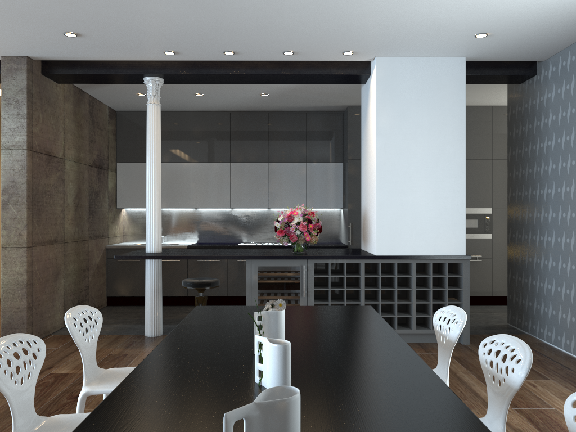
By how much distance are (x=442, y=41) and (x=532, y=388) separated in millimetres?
3141

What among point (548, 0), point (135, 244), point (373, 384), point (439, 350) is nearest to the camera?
point (373, 384)

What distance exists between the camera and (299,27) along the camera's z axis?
4361 millimetres

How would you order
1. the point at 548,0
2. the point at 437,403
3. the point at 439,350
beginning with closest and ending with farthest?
the point at 437,403, the point at 439,350, the point at 548,0

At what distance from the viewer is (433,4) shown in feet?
12.7

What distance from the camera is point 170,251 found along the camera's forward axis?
5.73m

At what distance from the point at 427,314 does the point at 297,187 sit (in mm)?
3254

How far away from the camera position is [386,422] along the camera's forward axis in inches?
58.4

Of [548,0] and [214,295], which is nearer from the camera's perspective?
[548,0]

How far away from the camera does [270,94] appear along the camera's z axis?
679cm

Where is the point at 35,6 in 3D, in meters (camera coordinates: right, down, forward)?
(-1.99, -1.65, 3.93)

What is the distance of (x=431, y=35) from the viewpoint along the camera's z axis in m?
4.55

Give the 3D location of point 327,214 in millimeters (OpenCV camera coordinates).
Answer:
(644, -32, 8217)

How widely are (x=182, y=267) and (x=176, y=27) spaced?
3.94 meters

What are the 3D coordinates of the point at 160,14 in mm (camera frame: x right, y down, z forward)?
(-1050, -1650, 4092)

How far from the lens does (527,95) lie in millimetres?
5675

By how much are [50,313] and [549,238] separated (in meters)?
5.51

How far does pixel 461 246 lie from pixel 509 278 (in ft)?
4.60

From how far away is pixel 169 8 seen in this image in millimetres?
3970

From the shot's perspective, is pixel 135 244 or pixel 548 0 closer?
pixel 548 0

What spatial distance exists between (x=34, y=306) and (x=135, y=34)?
3.01m

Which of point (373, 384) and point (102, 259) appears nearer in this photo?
point (373, 384)

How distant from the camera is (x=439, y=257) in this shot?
517 cm
